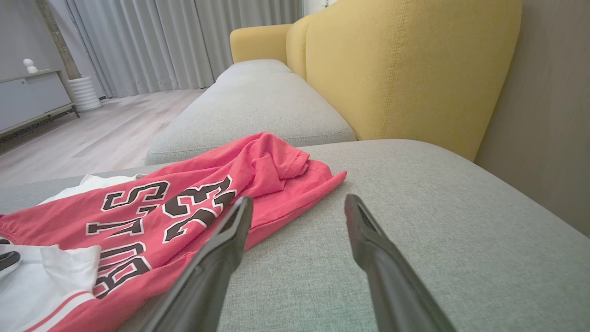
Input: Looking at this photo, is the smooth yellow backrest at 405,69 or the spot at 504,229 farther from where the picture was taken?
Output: The smooth yellow backrest at 405,69.
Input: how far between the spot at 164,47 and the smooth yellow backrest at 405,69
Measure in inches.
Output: Around 140.0 in.
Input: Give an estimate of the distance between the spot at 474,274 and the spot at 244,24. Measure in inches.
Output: Around 141.4 in.
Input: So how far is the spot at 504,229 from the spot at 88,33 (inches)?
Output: Around 168.9 in.
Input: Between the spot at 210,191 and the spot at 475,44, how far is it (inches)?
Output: Around 22.7 in.
